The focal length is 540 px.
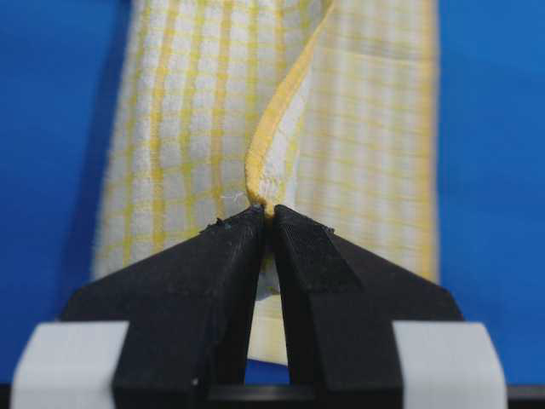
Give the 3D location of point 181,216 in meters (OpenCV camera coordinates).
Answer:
(-0.035, 0.006, 0.232)

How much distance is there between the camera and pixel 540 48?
1.053ft

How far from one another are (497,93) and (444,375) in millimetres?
274

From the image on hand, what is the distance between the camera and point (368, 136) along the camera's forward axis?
0.270 metres

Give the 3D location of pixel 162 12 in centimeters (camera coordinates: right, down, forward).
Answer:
(-5.1, -9.6, 27.5)

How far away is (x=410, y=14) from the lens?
308 millimetres

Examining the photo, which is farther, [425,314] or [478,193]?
[478,193]

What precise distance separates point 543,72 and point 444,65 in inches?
2.50

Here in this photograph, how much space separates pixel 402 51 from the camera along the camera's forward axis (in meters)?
0.296

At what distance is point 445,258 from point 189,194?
0.123 metres

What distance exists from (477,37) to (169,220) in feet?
0.692

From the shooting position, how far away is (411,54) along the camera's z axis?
0.296 metres

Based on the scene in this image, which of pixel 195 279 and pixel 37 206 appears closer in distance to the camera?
pixel 195 279

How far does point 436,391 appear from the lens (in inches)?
2.45

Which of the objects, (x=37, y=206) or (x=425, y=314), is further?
(x=37, y=206)

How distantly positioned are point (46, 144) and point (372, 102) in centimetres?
16.1

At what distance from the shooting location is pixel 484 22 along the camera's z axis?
32.0 centimetres

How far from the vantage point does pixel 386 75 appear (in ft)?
0.942

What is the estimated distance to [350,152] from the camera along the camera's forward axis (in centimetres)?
26.5

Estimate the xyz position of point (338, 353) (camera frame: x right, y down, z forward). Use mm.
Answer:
(10, 19, 68)

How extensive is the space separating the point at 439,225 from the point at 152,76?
0.155 meters
